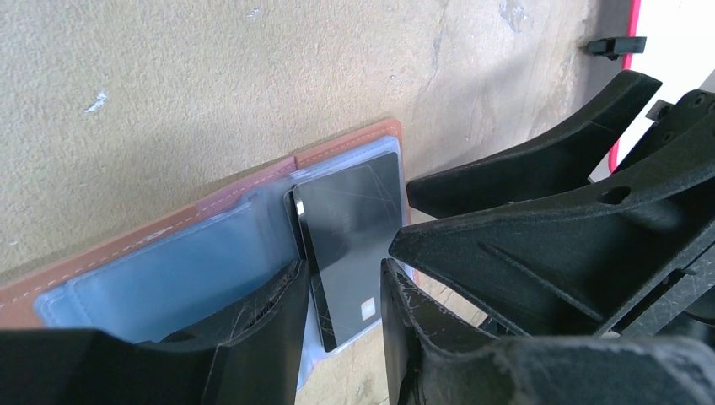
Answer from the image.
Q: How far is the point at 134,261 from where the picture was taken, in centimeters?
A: 11 centimeters
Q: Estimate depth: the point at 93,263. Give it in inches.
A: 4 inches
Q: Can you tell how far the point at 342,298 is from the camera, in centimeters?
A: 17 centimeters
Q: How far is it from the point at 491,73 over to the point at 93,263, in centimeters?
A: 23 centimeters
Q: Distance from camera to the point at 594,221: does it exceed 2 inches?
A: yes
